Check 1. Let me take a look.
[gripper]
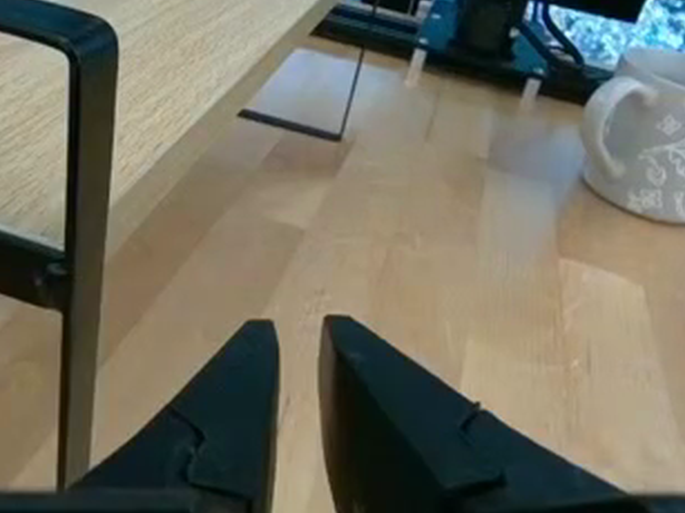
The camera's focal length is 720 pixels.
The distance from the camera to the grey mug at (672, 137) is 506 mm.
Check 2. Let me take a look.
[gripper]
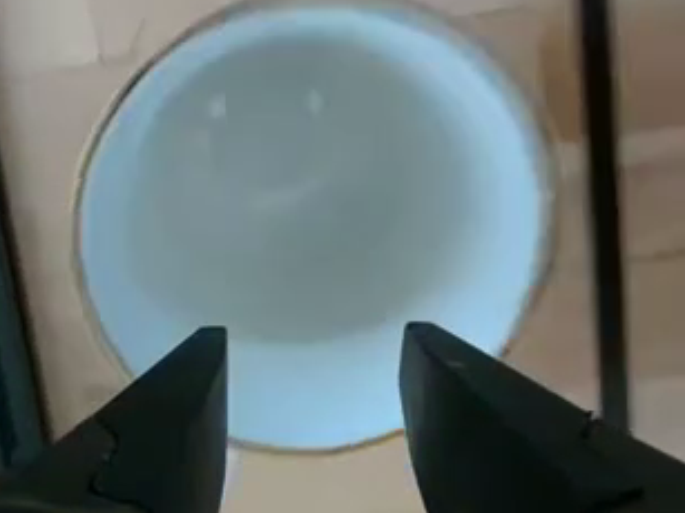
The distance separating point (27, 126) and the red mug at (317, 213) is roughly 110 mm.
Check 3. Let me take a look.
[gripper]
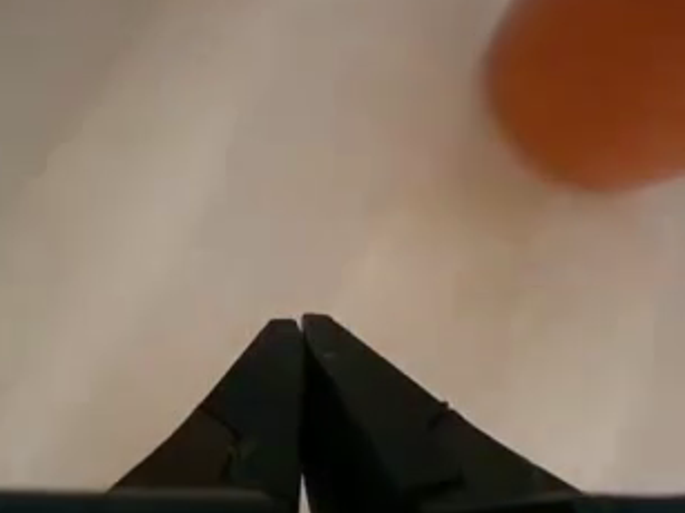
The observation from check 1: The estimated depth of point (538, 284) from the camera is 441 mm.
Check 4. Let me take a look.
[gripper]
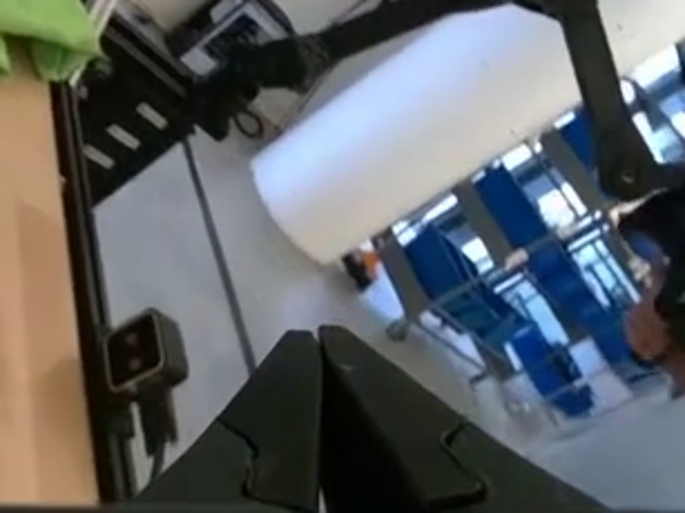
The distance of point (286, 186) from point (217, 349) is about 1489 mm.
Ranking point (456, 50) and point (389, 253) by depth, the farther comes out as point (389, 253).
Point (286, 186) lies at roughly 4010 mm from the camera.
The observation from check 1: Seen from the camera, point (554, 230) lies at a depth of 504 mm.
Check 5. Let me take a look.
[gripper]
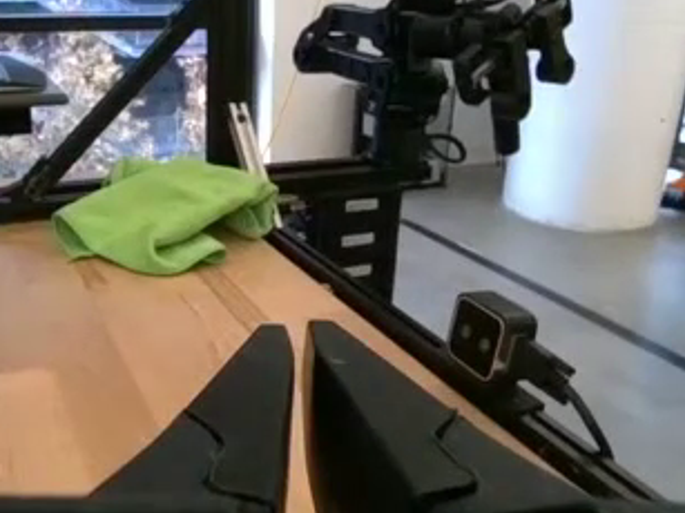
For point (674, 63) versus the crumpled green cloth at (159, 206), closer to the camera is the crumpled green cloth at (159, 206).
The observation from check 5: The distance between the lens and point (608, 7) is 3568 mm.
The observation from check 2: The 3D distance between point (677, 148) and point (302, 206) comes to 144 mm.
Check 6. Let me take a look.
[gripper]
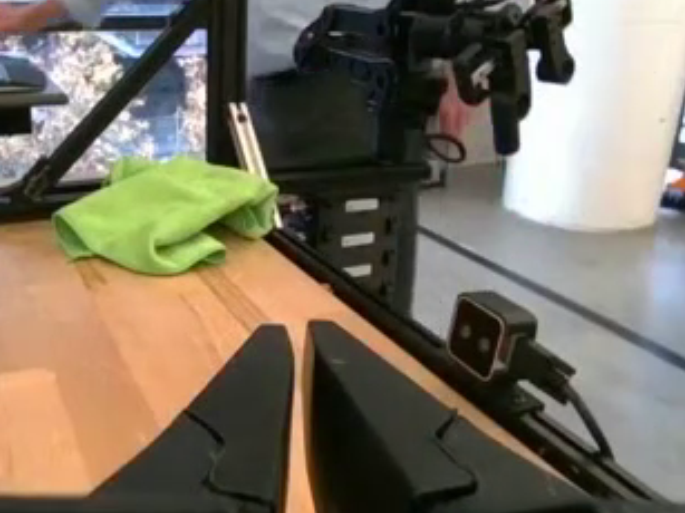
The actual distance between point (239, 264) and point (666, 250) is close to 3377 mm.
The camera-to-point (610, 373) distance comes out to 2488 mm.
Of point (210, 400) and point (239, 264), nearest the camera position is point (210, 400).
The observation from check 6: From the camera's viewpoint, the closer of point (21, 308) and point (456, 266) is point (21, 308).
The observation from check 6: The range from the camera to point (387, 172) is 971 mm.
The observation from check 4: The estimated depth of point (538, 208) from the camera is 4463 mm.
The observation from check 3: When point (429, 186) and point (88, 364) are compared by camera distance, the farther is point (429, 186).
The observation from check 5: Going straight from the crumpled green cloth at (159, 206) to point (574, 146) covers 3387 mm.
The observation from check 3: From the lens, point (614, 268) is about 257 mm away.
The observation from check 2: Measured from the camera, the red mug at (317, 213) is 243 mm away.
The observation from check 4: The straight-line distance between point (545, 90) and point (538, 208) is 908 mm.
